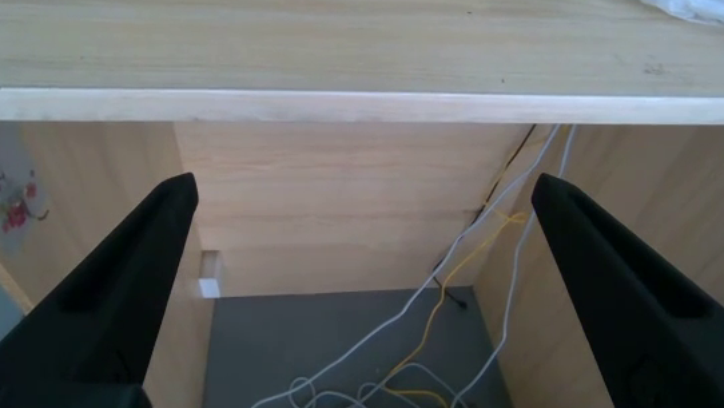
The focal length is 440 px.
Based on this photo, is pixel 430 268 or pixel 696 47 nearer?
pixel 696 47

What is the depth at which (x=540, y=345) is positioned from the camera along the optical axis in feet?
3.139

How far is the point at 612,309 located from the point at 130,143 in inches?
22.30

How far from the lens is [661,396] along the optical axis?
84 mm

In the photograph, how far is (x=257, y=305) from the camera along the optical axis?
3.693ft

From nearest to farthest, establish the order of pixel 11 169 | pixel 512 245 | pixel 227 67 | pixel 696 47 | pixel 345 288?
pixel 227 67, pixel 696 47, pixel 11 169, pixel 512 245, pixel 345 288

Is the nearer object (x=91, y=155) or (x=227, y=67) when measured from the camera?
(x=227, y=67)

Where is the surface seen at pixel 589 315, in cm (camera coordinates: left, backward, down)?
(-5.3, -10.7, 2.6)

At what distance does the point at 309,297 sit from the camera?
1158mm

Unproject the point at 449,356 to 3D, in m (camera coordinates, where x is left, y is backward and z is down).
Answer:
(-0.212, -1.110, 0.384)

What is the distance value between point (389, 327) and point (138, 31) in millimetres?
1005

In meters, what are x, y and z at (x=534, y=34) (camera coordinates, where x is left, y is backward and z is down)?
(-0.107, -0.283, -0.107)

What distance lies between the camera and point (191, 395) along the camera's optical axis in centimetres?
88.7

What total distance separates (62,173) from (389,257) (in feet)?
2.686

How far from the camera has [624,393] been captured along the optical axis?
9.4 cm

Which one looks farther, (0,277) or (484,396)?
(484,396)

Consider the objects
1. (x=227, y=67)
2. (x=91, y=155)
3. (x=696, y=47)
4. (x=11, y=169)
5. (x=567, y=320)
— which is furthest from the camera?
(x=567, y=320)

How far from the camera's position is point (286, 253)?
1.031 meters

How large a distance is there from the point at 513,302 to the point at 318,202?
0.519m

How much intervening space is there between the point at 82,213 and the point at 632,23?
0.490 meters

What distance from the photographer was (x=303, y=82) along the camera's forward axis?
0.225 m

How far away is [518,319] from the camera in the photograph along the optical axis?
3.368 ft

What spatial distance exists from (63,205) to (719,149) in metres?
0.759
